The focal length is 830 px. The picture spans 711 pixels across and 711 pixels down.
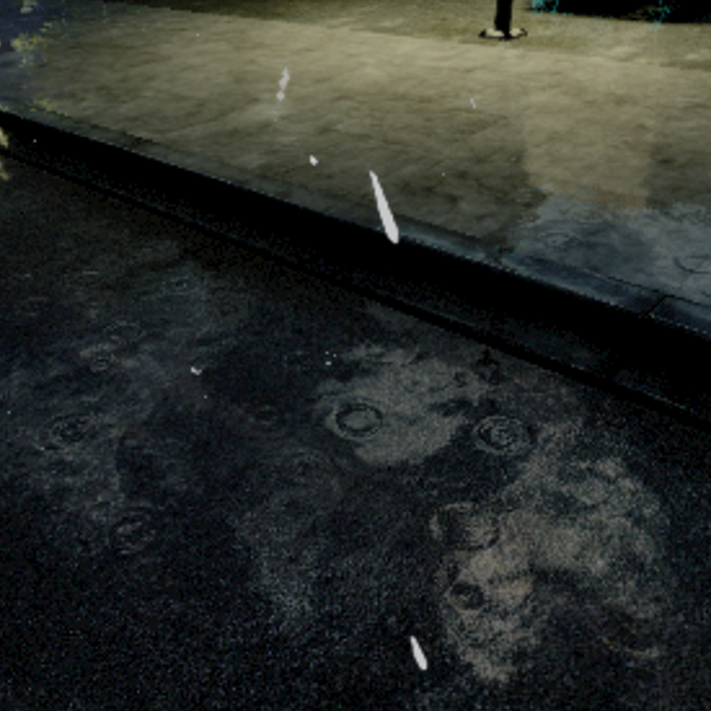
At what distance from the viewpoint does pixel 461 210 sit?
6.14 metres

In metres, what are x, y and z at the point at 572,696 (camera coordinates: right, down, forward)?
(0.73, 1.16, 3.25)

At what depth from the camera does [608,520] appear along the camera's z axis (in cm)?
395

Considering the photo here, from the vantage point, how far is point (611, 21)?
1219 centimetres

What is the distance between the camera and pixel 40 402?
15.3 feet

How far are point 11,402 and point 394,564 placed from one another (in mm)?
2394

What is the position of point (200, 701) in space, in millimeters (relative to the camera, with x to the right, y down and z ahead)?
(-581, 1229, 3175)

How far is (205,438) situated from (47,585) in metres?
1.11

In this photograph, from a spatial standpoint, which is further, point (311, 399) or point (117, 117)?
point (117, 117)

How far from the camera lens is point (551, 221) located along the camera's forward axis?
19.5 ft

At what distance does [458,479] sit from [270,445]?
0.95 m

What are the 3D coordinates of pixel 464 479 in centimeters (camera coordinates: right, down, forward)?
(49, 56, 416)

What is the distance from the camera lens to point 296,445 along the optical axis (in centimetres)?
435

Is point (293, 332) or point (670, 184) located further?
point (670, 184)

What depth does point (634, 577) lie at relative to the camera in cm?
369

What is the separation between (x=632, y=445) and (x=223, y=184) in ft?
12.6

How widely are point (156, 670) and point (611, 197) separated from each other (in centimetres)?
464

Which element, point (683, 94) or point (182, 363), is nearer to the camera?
point (182, 363)

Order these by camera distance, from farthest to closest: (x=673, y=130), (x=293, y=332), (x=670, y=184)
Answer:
(x=673, y=130), (x=670, y=184), (x=293, y=332)

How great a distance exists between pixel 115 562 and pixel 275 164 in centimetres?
425

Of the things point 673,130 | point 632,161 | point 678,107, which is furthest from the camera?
point 678,107

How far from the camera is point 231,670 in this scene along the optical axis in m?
3.28

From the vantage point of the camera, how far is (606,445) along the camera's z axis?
14.3 ft
